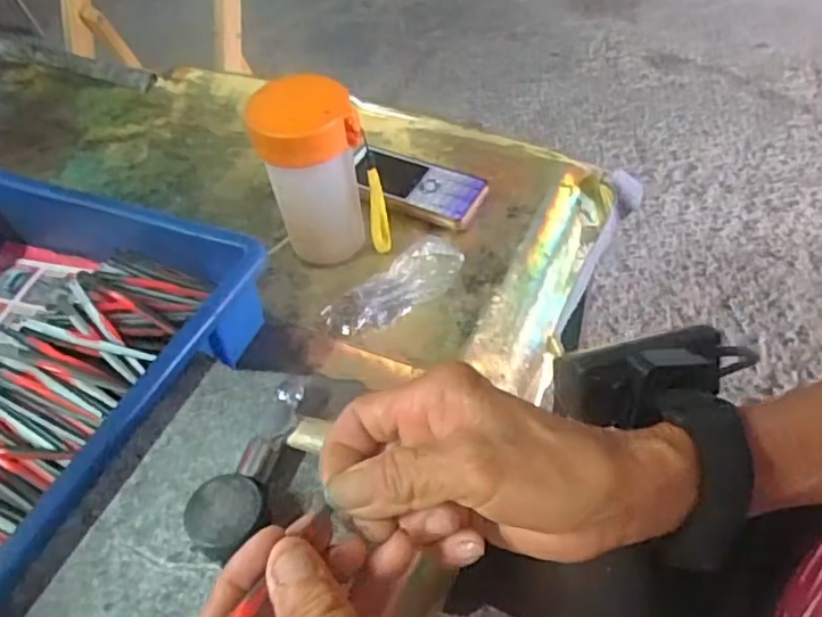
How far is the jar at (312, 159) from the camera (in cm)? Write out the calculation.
Endpoints: (284, 76), (354, 255)
Real size ≈ 14.0 cm
Size in the image = √((354 - 284)² + (255 - 76)²) = 192 px
Focal length ≈ 680 px
Depth = focal length · real size / size in the image = 680 · 14.0 / 192 = 49.6 cm
